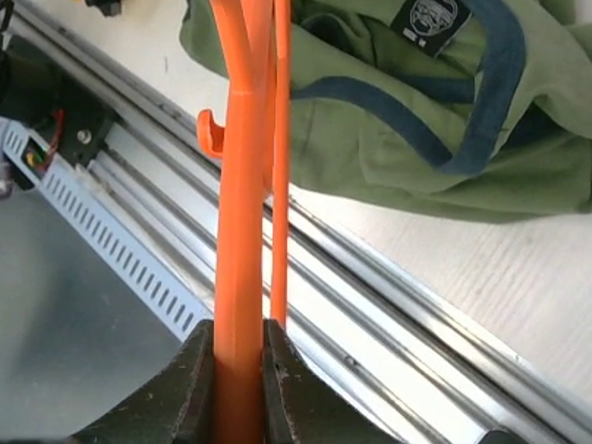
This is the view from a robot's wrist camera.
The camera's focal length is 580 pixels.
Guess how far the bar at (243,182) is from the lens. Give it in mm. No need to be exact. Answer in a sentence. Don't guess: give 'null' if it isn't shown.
The depth of the bar at (243,182) is 130 mm.

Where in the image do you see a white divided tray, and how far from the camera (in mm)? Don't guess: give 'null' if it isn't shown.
null

